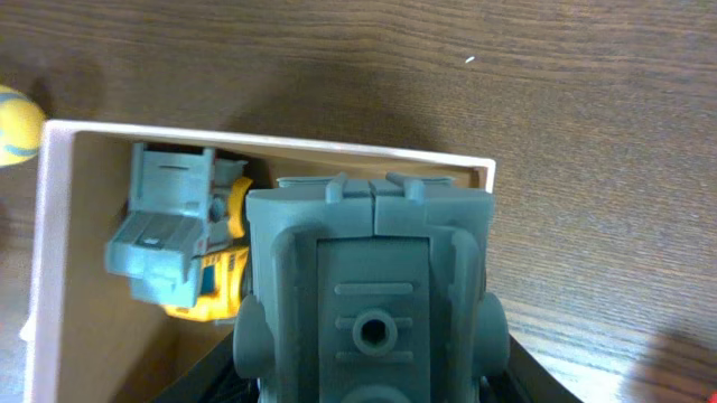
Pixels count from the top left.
Looking down from my wrist, is the container at <110, 350> off to my left? Return a boolean.
Answer:
True
how far is the lettered yellow ball at <20, 113> off the gripper centerline, left or right? No need to be exact. Tell me briefly.
Answer:
It comes to 23 centimetres left.
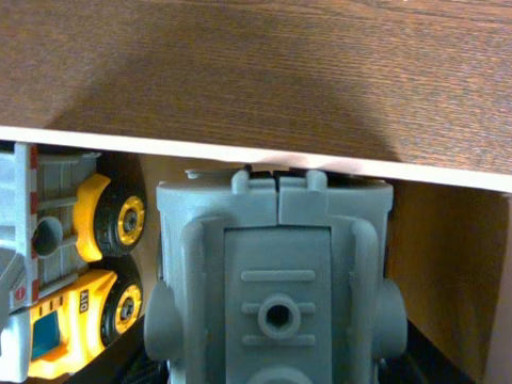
Looking down from my wrist, is the toy truck at <27, 308> off to my left? Return a boolean.
Answer:
True
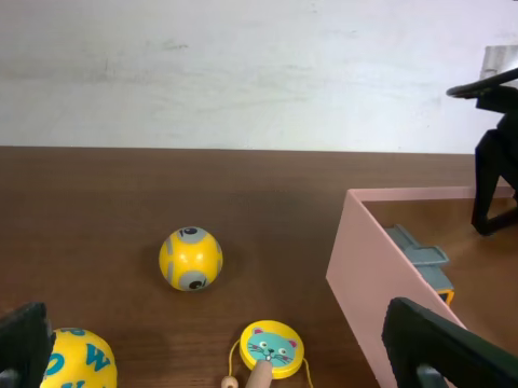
Looking down from my wrist, is the lettered ball at <190, 259> off to my left? Return a boolean.
Answer:
True
